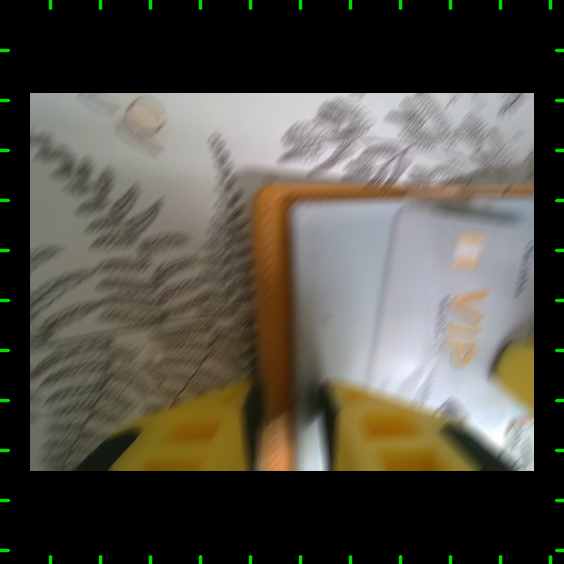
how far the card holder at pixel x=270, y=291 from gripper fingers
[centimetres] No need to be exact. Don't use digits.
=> Three centimetres.
